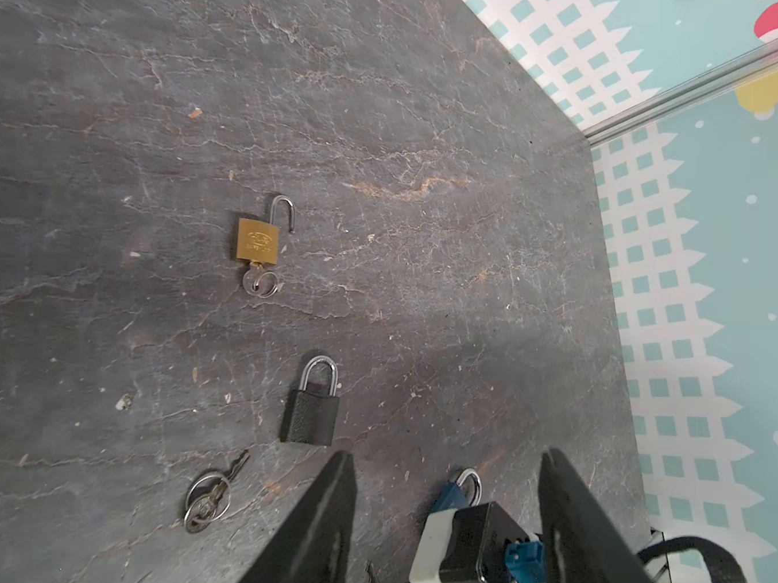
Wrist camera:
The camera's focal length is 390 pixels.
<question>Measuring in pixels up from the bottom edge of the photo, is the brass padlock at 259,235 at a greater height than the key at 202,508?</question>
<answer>Yes</answer>
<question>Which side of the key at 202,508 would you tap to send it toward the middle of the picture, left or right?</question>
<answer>Left</answer>
